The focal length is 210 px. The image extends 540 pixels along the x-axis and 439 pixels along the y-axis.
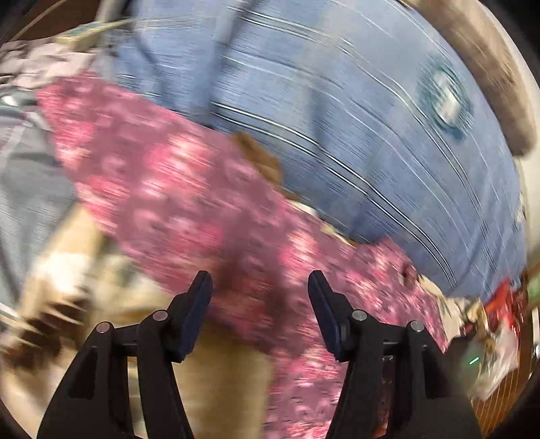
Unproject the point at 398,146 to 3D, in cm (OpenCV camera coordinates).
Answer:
(18.5, -10.1, 22.2)

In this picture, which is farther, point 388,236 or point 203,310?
point 388,236

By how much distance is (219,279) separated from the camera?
179 mm

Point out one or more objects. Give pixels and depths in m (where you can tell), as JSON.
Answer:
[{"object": "blue bedsheet", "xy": [338, 118], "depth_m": 0.217}, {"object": "pink garment", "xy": [189, 203], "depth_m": 0.167}, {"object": "beige patterned cloth", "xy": [68, 280]}]

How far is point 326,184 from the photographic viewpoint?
0.27 m

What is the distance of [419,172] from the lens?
0.23 meters

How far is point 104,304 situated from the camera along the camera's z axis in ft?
0.43

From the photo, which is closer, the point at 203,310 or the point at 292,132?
the point at 203,310

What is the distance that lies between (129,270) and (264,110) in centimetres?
22.1

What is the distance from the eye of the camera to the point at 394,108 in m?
0.20

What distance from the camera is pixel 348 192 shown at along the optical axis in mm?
269

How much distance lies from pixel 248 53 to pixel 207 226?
204 millimetres

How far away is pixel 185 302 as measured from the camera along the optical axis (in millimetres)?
80

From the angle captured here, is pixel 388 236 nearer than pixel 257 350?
No

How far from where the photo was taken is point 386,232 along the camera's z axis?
29.8 cm

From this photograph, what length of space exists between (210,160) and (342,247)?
0.739ft

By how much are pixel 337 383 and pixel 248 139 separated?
1.009 ft

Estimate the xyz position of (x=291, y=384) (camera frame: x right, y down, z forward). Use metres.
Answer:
(0.029, 0.158, 0.154)
